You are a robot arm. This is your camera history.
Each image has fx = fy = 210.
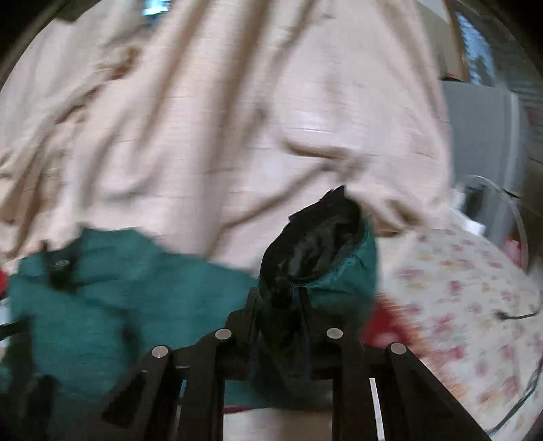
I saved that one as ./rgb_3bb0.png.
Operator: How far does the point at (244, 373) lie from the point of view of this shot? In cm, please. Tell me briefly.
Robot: Approximately 6.2 centimeters.
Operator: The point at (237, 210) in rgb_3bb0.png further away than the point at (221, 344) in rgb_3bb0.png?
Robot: yes
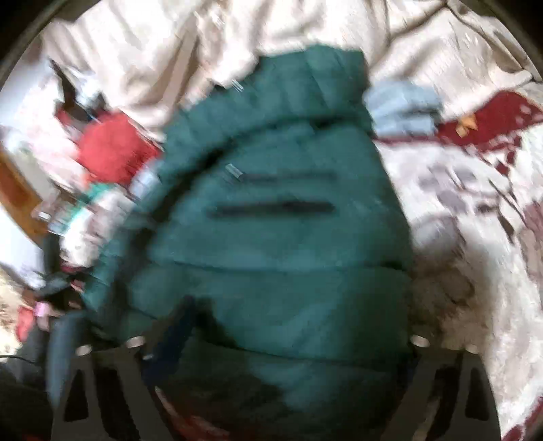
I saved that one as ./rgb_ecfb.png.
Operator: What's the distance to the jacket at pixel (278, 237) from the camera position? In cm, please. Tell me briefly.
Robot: About 12.6 centimeters from the camera.
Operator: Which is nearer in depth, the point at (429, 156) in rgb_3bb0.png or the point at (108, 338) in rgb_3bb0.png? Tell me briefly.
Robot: The point at (108, 338) in rgb_3bb0.png is closest.
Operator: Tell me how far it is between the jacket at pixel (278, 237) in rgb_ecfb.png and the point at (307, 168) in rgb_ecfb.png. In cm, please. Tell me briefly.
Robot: approx 8.0 centimeters
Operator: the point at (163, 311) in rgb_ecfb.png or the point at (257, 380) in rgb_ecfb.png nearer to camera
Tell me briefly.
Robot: I'd say the point at (257, 380) in rgb_ecfb.png.
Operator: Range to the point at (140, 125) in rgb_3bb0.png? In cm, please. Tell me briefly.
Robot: Roughly 28.0 centimeters from the viewpoint.
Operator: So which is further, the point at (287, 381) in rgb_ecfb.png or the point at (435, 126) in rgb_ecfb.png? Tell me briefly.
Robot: The point at (435, 126) in rgb_ecfb.png is deeper.
